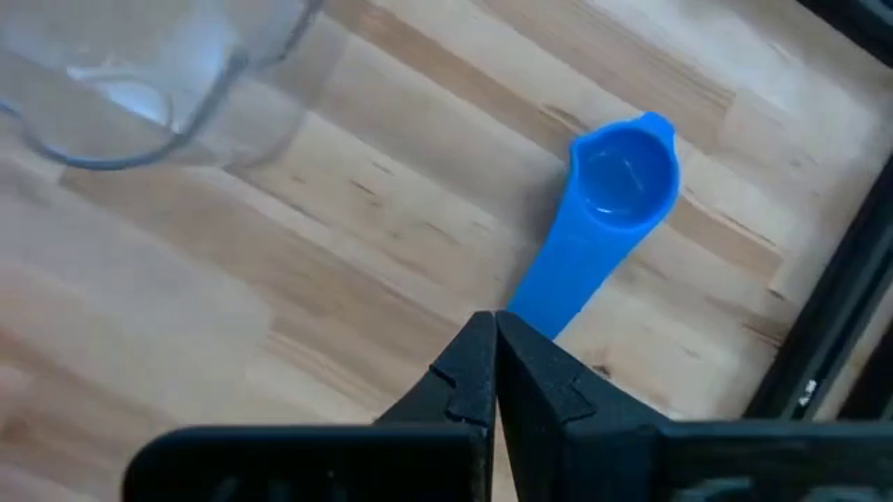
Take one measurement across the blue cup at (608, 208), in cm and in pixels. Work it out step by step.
Physical size ≈ 11.6 cm
Edges: (560, 332), (646, 114)
Size in pixels = √((646 − 560)² + (332 − 114)²) = 234 px
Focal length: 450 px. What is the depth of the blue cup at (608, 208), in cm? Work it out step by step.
Depth = focal length × physical size / size in pixels = 450 × 11.6 / 234 = 22.3 cm
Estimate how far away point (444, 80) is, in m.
0.230
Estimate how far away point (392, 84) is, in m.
0.227
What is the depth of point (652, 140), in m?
0.220
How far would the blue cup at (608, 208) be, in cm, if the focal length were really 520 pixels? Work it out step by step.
Depth = focal length × physical size / size in pixels = 520 × 11.6 / 234 = 25.8 cm
